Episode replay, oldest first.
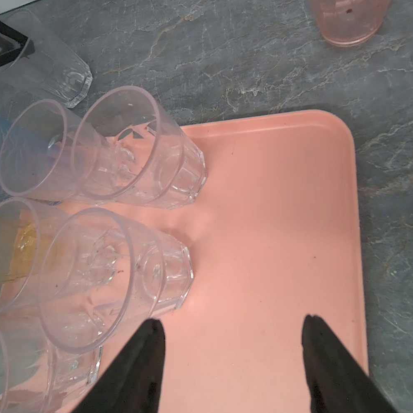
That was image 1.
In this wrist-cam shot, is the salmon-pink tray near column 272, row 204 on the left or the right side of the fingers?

right

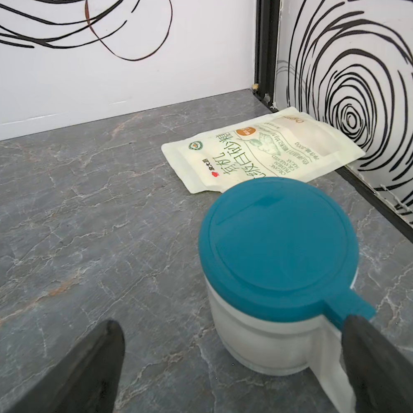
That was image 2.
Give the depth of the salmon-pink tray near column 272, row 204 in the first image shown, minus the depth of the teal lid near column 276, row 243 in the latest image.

9.6 cm

